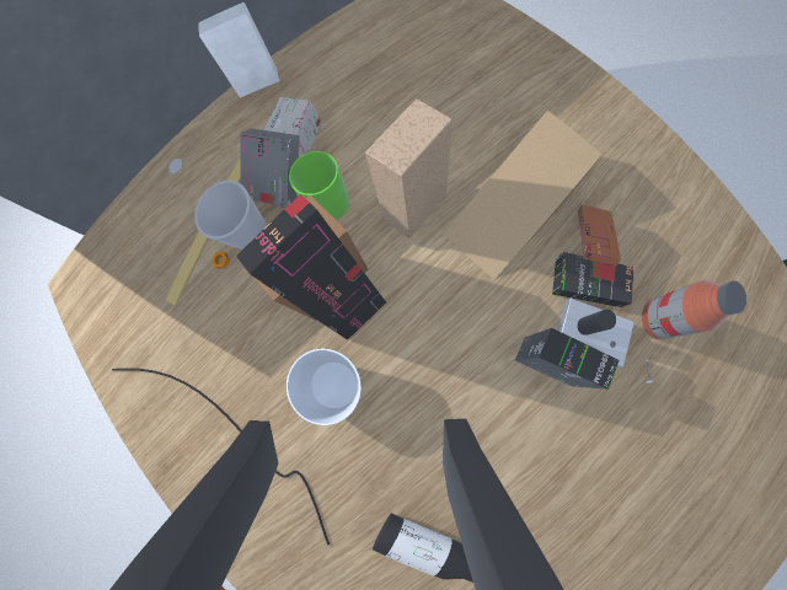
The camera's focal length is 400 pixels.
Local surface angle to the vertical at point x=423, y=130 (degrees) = 90
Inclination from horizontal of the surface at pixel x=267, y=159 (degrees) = 46
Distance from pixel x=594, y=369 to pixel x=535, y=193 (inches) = 7.9
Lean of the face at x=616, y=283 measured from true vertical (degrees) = 90
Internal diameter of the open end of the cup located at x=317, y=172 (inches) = 1.9
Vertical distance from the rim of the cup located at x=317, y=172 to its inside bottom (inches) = 2.9
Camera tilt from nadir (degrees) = 12
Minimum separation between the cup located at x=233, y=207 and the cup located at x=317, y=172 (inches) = 1.9
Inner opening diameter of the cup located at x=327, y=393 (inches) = 2.8
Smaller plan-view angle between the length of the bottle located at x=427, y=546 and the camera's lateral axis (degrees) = 26
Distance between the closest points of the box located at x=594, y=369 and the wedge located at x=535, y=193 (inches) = 2.9
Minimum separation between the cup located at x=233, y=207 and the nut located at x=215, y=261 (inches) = 0.5
